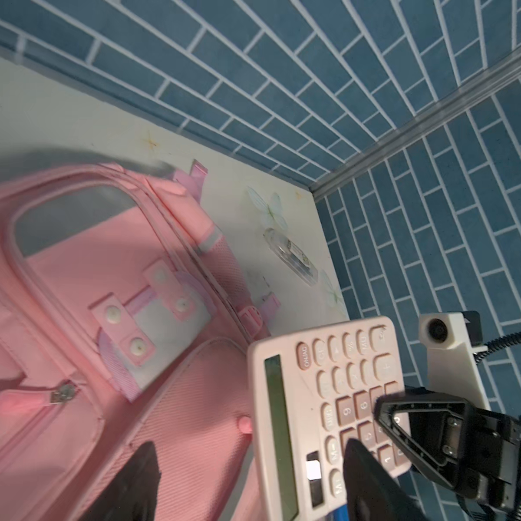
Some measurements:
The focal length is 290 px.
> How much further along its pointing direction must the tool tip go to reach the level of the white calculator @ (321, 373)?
0.098 metres
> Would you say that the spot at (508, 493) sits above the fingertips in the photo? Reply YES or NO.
NO
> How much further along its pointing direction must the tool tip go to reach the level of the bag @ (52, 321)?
0.126 metres
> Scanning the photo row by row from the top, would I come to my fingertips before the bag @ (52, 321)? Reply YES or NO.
NO
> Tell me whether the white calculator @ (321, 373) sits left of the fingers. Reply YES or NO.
NO
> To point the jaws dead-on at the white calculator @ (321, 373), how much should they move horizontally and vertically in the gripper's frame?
right: 0.055 metres, down: 0.059 metres
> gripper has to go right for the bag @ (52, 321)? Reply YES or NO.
NO
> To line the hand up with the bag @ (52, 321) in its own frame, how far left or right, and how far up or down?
left: 0.145 metres, down: 0.034 metres
